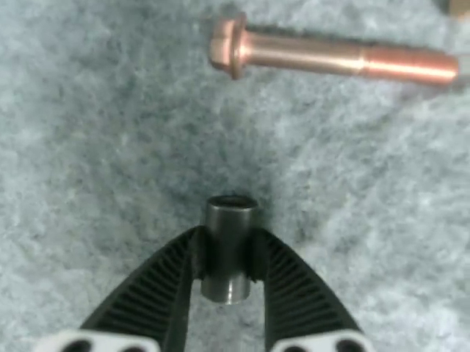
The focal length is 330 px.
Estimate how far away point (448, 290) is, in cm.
11.2
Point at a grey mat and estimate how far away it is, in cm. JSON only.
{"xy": [89, 147], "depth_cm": 12.6}
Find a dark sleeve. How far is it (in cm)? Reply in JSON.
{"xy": [229, 254], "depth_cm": 11.2}
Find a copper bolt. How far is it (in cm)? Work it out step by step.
Location: (330, 57)
Edge pixels: (209, 45), (444, 53)
Apparent size = √((444 − 209)² + (53 − 45)²) = 235 px
Physical size ≈ 7.1 cm
Depth = focal length × physical size / apparent size = 330 × 7.1 / 235 = 10.0 cm
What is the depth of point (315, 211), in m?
0.115
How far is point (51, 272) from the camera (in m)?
0.138
